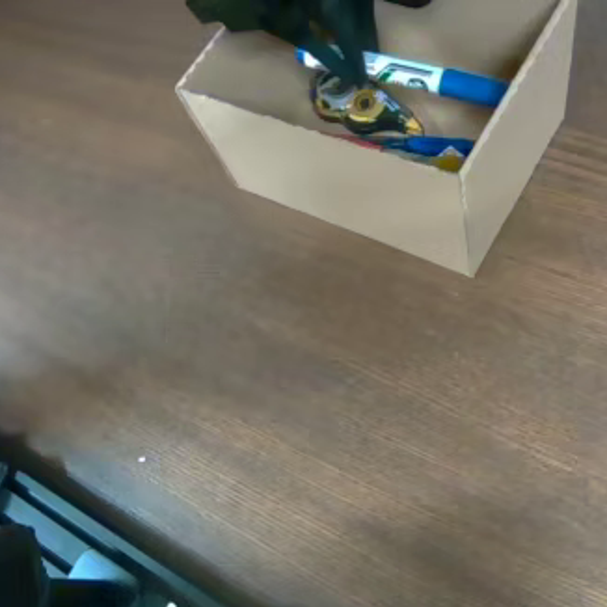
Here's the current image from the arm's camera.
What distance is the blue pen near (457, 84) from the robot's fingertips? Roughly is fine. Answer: About 371 millimetres from the blue pen near (457, 84).
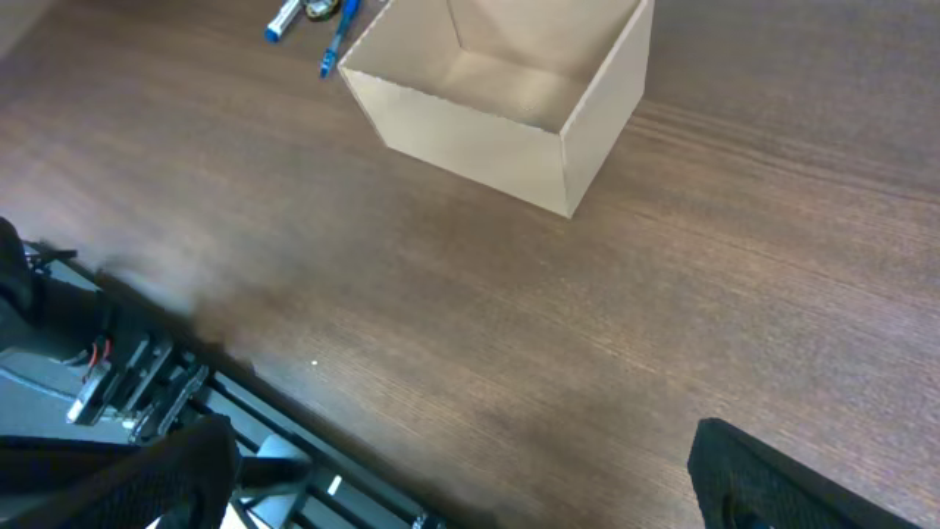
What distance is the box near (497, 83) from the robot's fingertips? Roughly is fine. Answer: About 414 millimetres from the box near (497, 83).
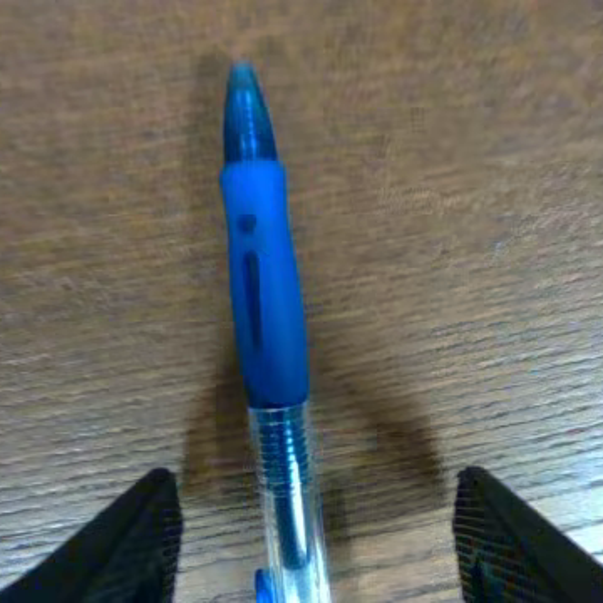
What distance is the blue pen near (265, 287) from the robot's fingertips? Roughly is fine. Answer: About 38 millimetres from the blue pen near (265, 287).
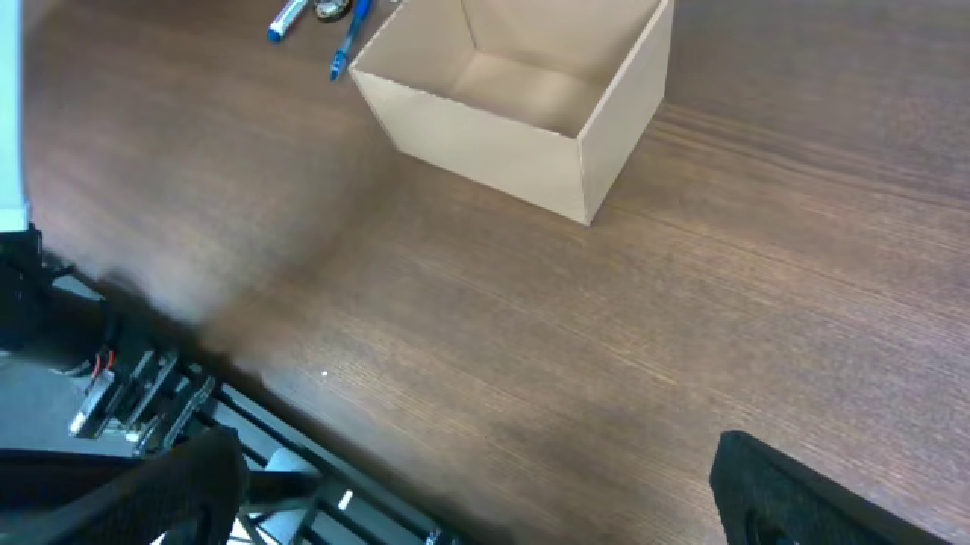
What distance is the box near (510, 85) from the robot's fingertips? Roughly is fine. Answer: About 415 millimetres from the box near (510, 85).
